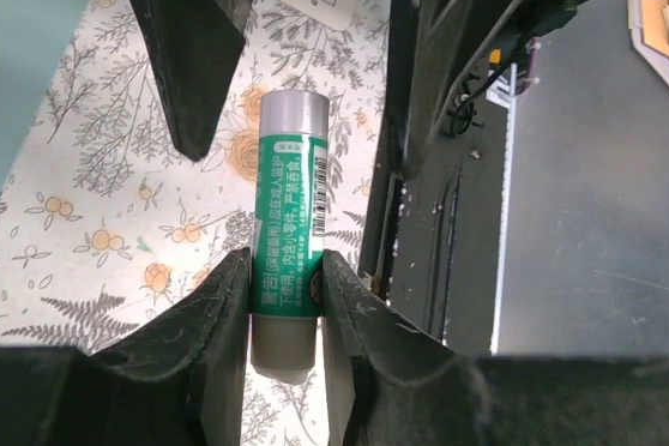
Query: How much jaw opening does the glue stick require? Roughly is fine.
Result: 2 centimeters.
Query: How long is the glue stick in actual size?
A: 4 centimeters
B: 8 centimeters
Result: B
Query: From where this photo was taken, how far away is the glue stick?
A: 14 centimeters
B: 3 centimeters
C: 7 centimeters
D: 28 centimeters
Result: A
